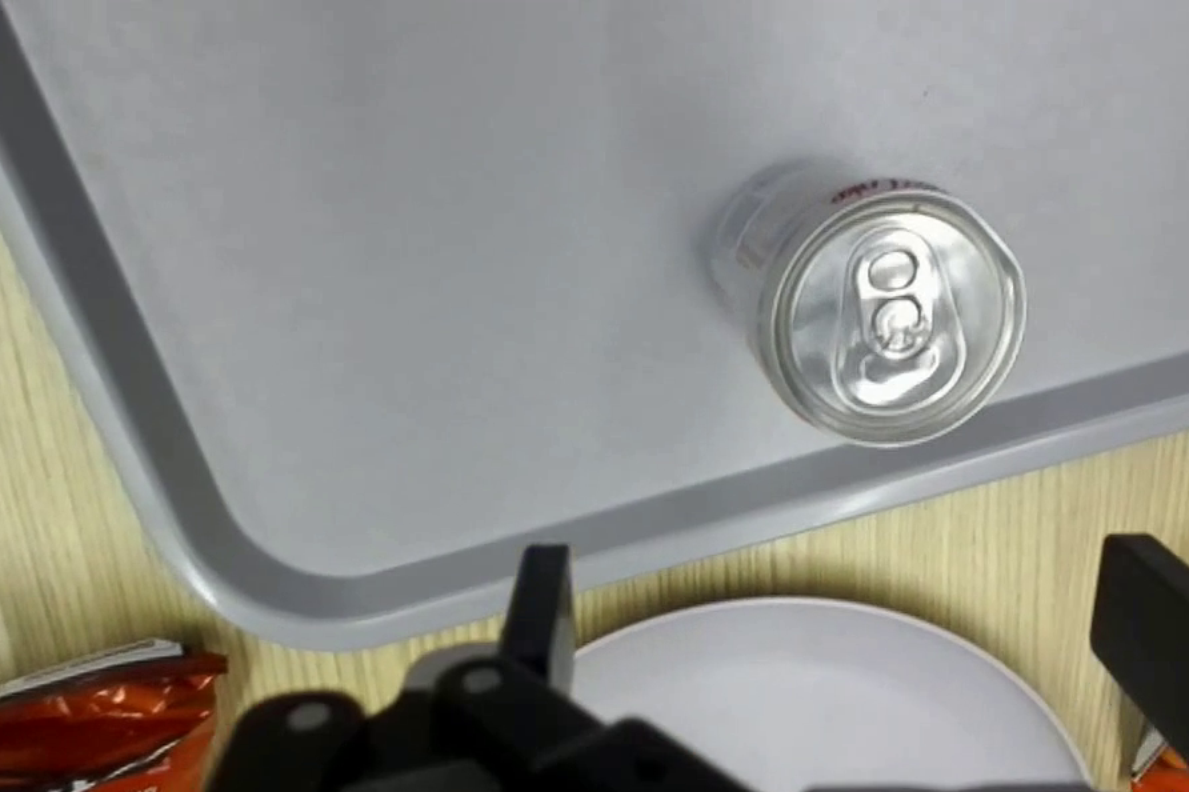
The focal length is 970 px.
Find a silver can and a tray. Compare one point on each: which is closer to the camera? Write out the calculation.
Silver can: at (864, 271), depth ≈ 20.1 cm
Tray: at (355, 208), depth ≈ 29.1 cm
Compare the depths: 20.1 < 29.1
Closer to the camera: silver can
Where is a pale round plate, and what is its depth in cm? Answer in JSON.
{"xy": [823, 691], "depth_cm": 35.4}
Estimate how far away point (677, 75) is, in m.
0.28
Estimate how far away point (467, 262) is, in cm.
29.8
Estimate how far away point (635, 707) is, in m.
0.35
